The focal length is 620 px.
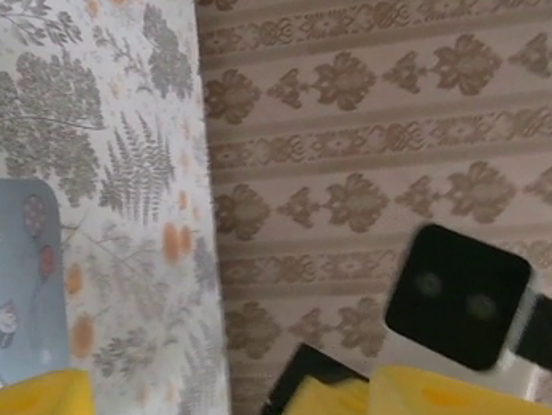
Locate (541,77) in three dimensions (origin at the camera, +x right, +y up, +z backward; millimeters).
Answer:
(283, 140, -679)

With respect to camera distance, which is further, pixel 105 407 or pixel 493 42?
pixel 493 42

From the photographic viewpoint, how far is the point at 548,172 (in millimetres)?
682

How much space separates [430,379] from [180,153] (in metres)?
0.546

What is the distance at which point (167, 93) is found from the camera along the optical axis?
59.4 cm

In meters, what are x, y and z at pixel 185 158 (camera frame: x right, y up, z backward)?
(-0.094, 0.051, -0.632)

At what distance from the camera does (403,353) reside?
0.739 ft

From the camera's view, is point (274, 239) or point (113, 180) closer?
point (113, 180)

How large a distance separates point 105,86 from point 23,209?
25.9cm

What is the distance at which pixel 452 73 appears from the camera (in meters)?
0.697

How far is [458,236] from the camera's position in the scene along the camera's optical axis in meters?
0.216

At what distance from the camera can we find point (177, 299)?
58.3 centimetres

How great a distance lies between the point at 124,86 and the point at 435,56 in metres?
0.369

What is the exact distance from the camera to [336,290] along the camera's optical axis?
0.731 metres

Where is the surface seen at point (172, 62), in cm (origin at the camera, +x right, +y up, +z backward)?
(-10.5, 14.7, -61.6)

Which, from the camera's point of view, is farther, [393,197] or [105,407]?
[393,197]

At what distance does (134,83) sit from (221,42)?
257 mm

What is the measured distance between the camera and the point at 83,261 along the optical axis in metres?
0.417

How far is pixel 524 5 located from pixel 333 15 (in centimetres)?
20.5

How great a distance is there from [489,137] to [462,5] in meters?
0.149

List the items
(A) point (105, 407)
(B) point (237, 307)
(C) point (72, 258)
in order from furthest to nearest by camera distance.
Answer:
1. (B) point (237, 307)
2. (A) point (105, 407)
3. (C) point (72, 258)

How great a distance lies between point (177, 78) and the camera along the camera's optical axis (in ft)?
2.061

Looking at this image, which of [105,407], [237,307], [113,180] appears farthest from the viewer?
[237,307]
